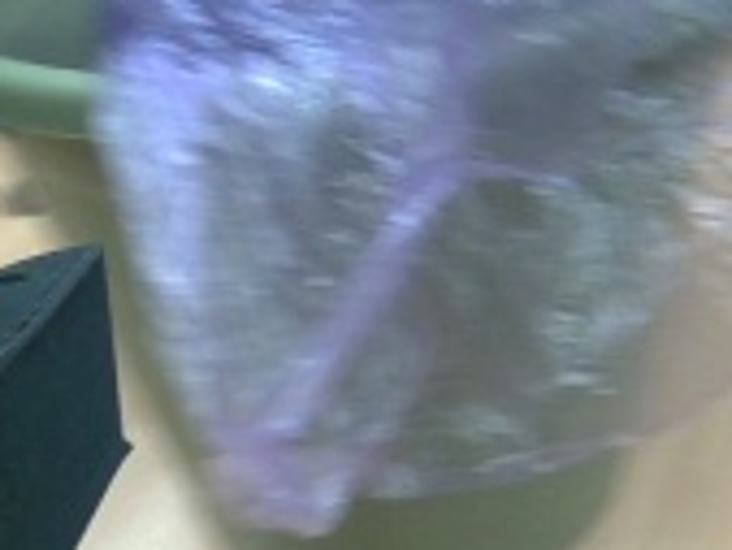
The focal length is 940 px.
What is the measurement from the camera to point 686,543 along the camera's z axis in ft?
0.997

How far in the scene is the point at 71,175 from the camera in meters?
0.187

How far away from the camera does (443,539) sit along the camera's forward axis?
26.6 centimetres

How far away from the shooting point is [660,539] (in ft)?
1.004

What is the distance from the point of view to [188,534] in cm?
32.7

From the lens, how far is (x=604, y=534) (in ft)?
1.014

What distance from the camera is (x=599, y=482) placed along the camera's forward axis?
0.992ft
